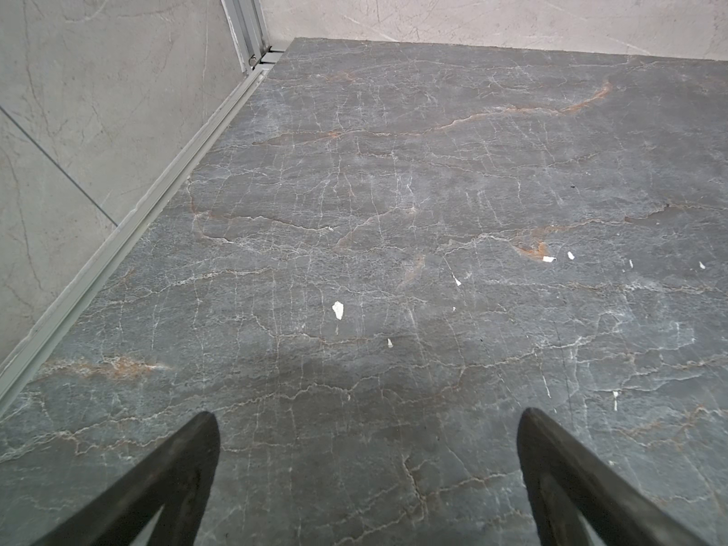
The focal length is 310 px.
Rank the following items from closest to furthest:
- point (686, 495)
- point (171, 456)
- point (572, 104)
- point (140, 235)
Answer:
point (171, 456), point (686, 495), point (140, 235), point (572, 104)

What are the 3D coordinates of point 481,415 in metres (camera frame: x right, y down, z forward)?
(0.054, 0.061, 0.142)

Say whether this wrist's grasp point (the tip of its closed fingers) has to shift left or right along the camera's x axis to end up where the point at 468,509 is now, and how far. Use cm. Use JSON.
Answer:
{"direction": "right", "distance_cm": 4.1}

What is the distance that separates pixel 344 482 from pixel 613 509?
0.324 feet

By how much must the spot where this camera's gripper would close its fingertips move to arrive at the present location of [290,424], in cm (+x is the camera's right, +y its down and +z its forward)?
(-3.5, 1.8, 4.9)

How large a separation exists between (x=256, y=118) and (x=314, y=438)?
0.26 meters

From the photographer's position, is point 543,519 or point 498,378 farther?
point 498,378

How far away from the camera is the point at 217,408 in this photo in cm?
15.1

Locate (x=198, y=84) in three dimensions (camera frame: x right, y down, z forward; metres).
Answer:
(-0.188, -0.200, 0.342)

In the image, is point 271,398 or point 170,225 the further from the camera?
point 170,225

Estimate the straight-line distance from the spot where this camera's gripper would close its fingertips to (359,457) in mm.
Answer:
49

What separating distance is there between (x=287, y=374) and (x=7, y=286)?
8.61 inches

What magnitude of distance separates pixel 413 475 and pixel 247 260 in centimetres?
14.3

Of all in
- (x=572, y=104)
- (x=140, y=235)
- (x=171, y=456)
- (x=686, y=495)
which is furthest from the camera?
(x=572, y=104)

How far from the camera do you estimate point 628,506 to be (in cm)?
6.3

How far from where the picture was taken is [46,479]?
14.1 centimetres

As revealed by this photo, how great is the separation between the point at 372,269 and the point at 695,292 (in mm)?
180

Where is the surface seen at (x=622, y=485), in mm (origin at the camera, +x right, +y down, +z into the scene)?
(58, 44, 70)

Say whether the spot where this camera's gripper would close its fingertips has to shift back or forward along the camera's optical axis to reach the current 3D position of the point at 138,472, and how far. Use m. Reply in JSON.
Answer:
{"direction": "back", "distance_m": 0.027}

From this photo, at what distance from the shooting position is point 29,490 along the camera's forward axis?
13.9 centimetres

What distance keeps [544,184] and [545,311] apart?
0.10m

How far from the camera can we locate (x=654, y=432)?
0.442 ft

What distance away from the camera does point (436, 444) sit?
137 mm

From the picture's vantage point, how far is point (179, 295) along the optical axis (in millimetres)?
185

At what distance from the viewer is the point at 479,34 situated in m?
0.34

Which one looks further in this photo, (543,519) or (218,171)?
(218,171)

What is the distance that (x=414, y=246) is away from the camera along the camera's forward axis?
0.19m
